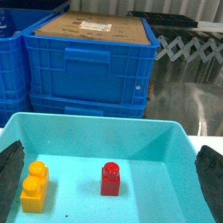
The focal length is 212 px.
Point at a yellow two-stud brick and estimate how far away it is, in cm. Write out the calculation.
Pixel: (34, 186)
Endpoints: (31, 212), (39, 161)
Size in the image = sqrt((39 - 31)^2 + (212 - 161)^2) = 52 px
True size: about 7.7 cm
Distance from the camera = focal length * true size / size in the image = 212 * 7.7 / 52 = 31.4 cm
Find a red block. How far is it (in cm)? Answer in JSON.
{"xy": [110, 179], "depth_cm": 34.9}
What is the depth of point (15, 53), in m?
0.488
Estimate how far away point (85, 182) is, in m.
0.387
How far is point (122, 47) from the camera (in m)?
0.474
